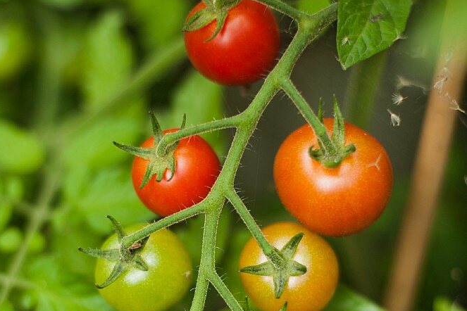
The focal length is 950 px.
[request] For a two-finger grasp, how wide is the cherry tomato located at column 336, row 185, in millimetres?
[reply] My estimate is 28mm.
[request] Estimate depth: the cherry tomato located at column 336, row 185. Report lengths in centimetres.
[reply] I'd say 22cm.
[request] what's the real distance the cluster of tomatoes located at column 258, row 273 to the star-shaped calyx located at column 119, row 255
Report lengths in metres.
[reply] Just about 0.03m.
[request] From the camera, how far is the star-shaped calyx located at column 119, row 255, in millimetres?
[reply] Around 228mm.
